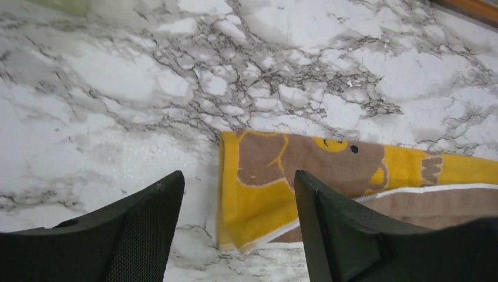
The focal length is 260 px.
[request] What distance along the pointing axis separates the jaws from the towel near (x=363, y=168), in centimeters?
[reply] 9.0 centimeters
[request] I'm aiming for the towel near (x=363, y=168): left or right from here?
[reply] right
